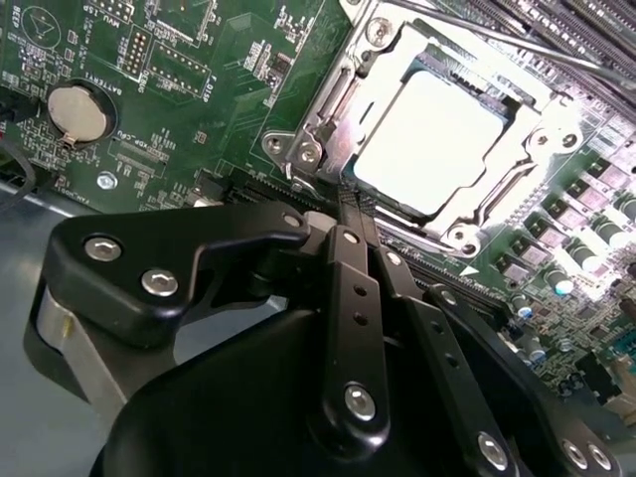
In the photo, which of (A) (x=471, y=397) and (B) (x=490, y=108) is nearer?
(A) (x=471, y=397)

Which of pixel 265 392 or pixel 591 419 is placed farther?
pixel 591 419

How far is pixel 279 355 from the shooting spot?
0.242 ft

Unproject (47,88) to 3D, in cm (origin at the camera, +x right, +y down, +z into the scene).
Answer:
(-9.6, -5.3, 13.9)

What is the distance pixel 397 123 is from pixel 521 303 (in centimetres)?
10.7

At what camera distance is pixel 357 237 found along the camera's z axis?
12.1 centimetres

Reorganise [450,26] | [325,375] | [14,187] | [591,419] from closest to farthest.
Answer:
1. [325,375]
2. [450,26]
3. [14,187]
4. [591,419]

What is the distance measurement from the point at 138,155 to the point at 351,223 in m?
0.087

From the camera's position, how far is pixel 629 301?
0.599 ft

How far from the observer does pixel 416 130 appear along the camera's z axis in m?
0.136

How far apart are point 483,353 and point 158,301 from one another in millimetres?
80

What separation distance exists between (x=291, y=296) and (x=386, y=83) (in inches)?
2.96

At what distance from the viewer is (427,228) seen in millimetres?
159

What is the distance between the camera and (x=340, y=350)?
7.1 centimetres

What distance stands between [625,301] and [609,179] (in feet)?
0.241

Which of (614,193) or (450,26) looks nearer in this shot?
(450,26)

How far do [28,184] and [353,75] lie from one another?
121 millimetres

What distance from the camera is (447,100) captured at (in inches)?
5.10

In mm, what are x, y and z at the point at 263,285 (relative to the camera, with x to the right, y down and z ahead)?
(-14, 13, 108)

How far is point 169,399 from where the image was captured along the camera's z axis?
2.24 inches

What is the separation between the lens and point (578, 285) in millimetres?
181

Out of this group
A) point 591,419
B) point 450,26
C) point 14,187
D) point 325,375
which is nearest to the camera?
point 325,375

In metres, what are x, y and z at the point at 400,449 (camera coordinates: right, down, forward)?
(0.014, 0.036, 0.066)
